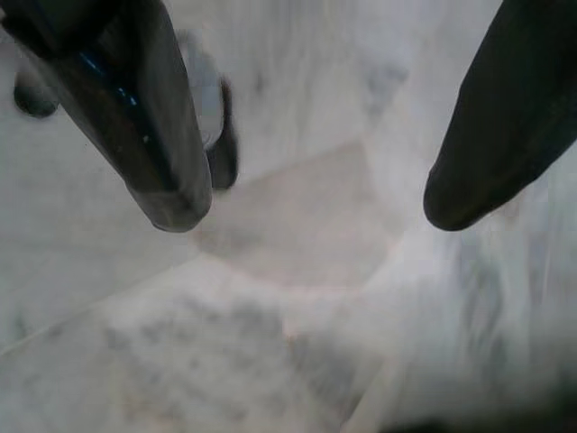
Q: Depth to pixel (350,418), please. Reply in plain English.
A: From the lens, pixel (350,418) is about 27.0 inches away.
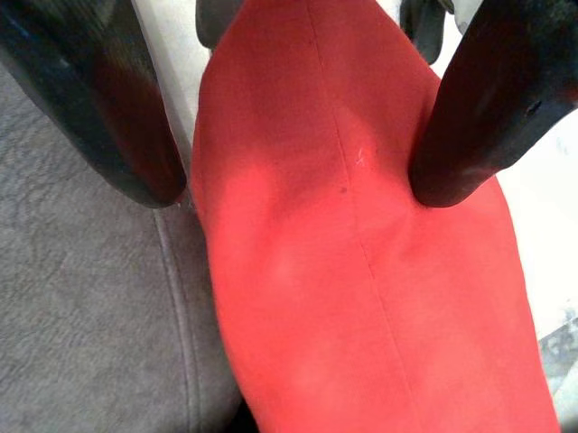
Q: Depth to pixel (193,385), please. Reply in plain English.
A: From the lens, pixel (193,385) is about 6.3 inches away.
